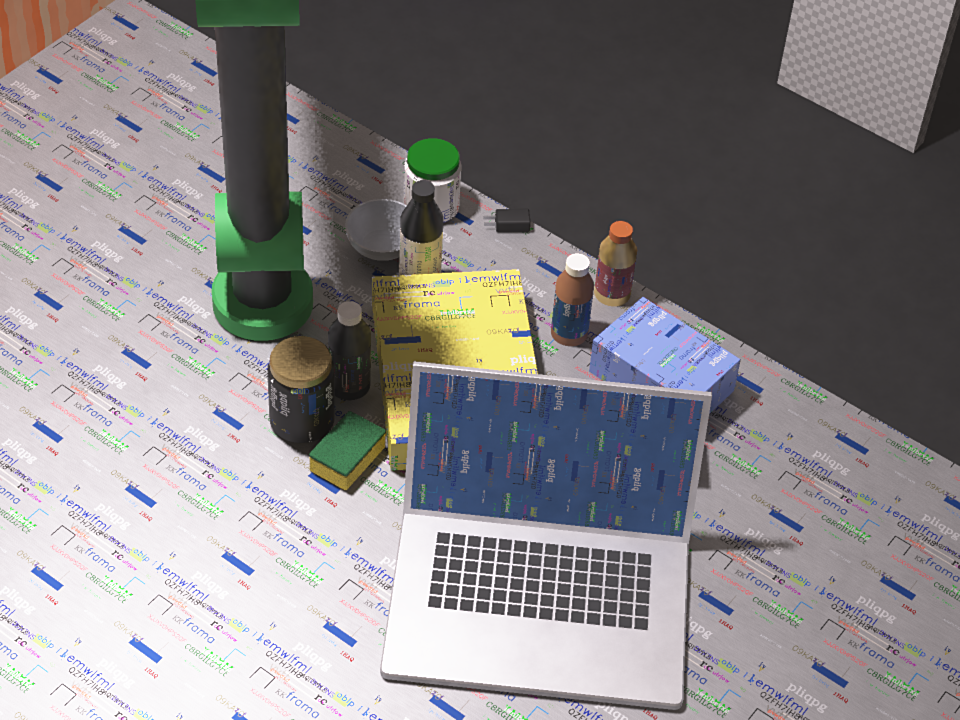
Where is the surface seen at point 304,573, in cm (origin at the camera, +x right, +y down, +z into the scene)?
(-21.2, 25.8, 252.3)

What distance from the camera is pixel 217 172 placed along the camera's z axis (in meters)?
2.974

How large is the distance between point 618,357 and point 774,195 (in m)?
1.364

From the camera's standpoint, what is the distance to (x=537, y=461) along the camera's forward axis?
252.0 cm

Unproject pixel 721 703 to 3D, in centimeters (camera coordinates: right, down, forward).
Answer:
(28.1, 40.0, 243.1)

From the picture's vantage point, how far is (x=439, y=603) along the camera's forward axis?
248.9cm

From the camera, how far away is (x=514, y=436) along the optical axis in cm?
250.4

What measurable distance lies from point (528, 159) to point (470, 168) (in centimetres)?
11.5

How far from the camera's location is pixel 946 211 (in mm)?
3962

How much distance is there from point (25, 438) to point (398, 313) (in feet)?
1.655

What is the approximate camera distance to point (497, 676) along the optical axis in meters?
2.426

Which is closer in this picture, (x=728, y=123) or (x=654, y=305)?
(x=654, y=305)

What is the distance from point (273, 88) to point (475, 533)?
59.5cm

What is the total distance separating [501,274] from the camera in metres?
2.793

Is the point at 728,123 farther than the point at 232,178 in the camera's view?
Yes

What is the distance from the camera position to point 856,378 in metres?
3.672

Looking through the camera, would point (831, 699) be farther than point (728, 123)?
No
